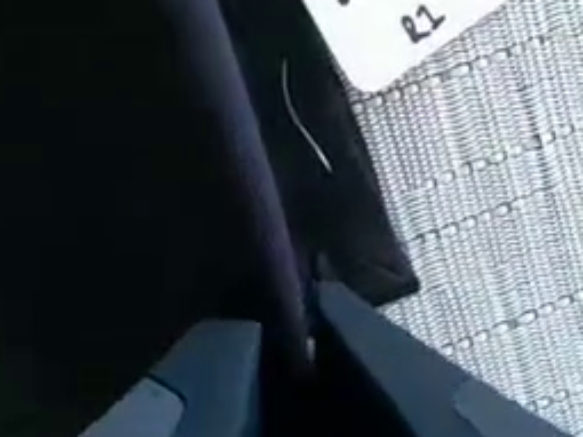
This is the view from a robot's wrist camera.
### Please report the distance between the lens and the spot at pixel (344, 323).
I'd say 3.6 inches.

### Compute the depth of the spot at pixel (410, 435) in camera coordinates.
2.7 inches from the camera.

### Distance from camera to the spot at pixel (579, 106): does it exceed 8 inches? Return a boolean.
False

